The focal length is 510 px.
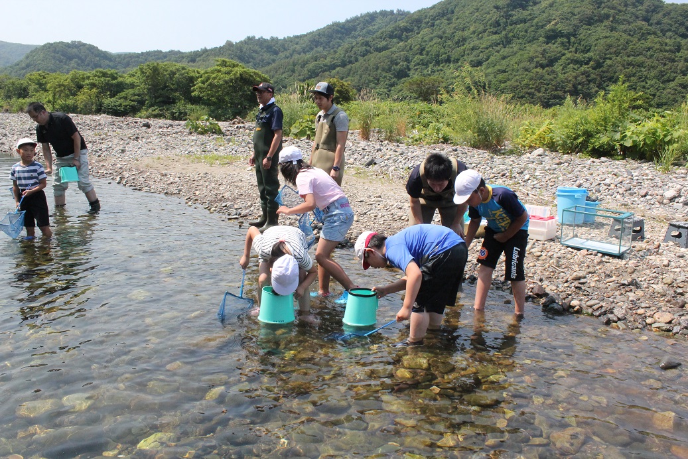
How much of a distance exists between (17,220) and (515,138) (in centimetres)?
1102

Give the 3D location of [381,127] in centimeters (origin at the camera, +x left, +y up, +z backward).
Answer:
(-112, 310, -1532)

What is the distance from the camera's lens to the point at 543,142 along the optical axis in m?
12.4

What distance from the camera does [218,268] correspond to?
21.3 feet

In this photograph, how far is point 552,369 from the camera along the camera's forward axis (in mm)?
4148

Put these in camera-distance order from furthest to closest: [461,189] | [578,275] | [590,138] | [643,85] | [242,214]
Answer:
[643,85]
[590,138]
[242,214]
[578,275]
[461,189]

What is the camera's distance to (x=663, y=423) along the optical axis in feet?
11.2

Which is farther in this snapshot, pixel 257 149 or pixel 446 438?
pixel 257 149

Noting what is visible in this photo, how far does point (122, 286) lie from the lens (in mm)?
5734

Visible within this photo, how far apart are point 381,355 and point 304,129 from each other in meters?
12.1

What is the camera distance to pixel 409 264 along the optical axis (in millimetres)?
3893

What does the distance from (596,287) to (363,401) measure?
330 cm

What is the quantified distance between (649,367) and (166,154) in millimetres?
14335

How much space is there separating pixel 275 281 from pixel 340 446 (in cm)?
151

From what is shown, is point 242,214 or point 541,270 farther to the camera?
point 242,214

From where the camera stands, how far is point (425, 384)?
390 centimetres

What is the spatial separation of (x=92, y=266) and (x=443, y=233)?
4563 mm

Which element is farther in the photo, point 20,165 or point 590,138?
point 590,138

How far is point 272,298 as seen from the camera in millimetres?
4578

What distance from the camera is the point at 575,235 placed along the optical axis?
268 inches

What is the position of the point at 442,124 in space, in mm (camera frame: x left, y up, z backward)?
(-2931, 3139, -15133)

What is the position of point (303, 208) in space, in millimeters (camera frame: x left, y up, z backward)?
(368, 190, -4613)

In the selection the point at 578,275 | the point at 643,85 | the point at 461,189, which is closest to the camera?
the point at 461,189
